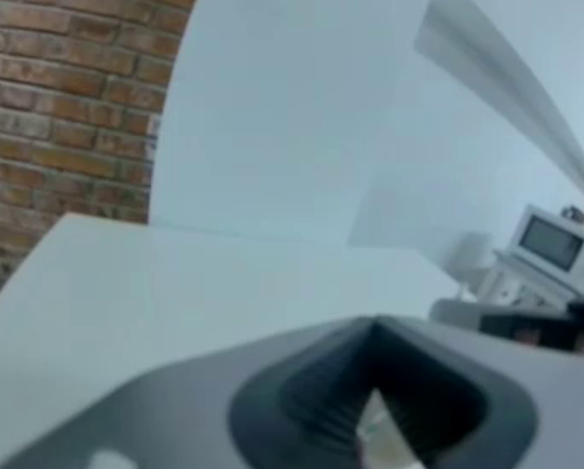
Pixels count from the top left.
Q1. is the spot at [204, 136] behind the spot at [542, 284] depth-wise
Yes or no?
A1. No.

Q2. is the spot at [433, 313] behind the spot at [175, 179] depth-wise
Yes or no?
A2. No.

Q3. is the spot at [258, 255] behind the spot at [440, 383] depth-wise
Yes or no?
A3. Yes.

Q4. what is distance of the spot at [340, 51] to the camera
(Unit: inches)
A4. 14.9 in.

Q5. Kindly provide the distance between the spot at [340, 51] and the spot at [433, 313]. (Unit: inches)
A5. 17.3 in.

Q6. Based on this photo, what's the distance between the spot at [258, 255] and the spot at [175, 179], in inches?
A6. 7.7 in.

